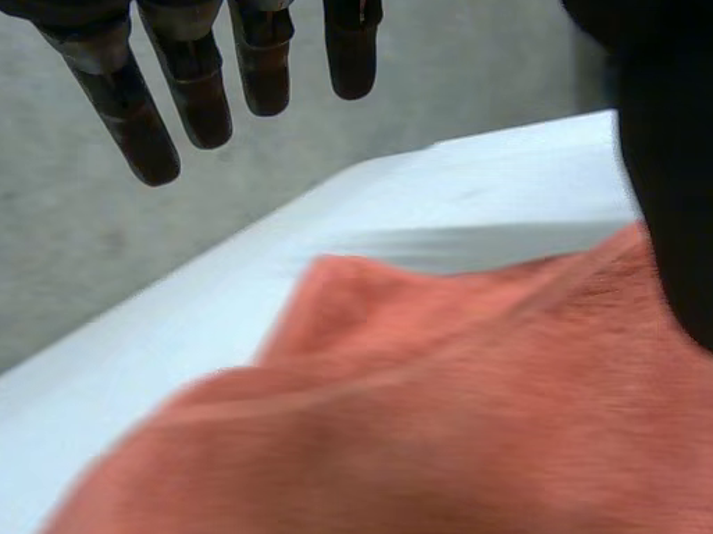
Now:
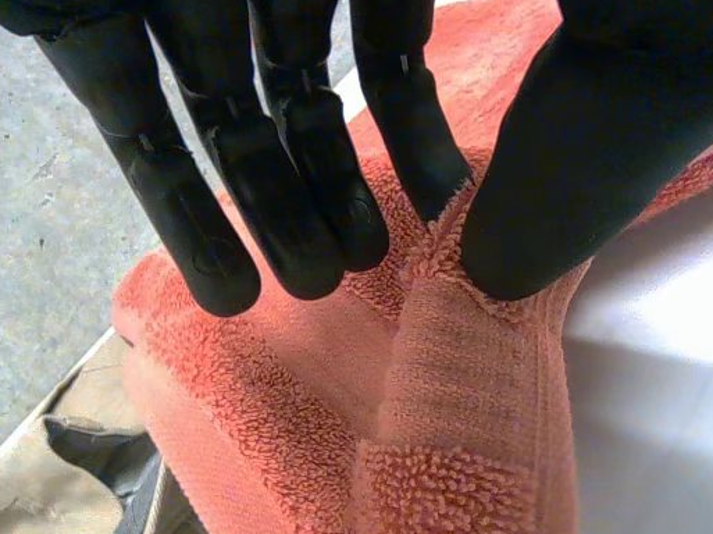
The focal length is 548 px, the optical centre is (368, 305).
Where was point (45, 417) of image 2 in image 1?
out of view
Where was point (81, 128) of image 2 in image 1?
out of view
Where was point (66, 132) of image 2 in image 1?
out of view
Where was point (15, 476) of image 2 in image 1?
out of view
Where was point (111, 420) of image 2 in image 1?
out of view
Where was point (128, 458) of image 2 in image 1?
out of view
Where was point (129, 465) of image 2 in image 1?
out of view
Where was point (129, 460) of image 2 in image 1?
out of view
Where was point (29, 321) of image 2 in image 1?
out of view
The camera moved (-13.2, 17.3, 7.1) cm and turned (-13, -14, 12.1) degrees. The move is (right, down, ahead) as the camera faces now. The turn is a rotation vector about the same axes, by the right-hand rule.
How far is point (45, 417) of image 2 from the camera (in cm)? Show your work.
Same point in image 1: out of view, so can't triangulate
Estimated depth ≈ 19.9 cm
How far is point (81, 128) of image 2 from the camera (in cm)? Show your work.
Same point in image 1: out of view, so can't triangulate
Estimated depth ≈ 52.0 cm
